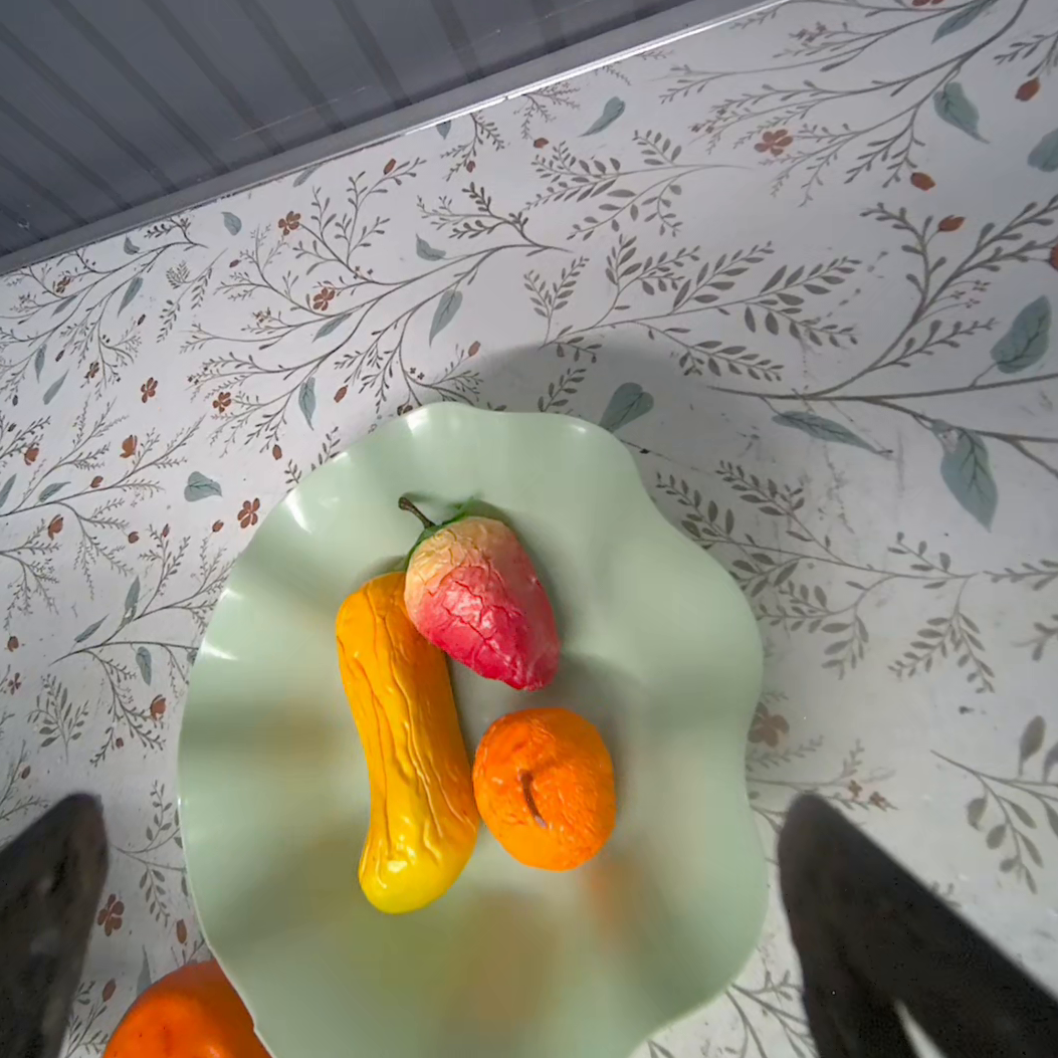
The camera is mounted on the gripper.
Is the small orange at pixel (543,767) skinnier than 28 millimetres?
Options: No | Yes
Answer: No
From the small orange at pixel (543,767), which vertical direction in the image leads to the mint-green fruit bowl at pixel (543,968)? Say up or down.
Options: down | up
Answer: down
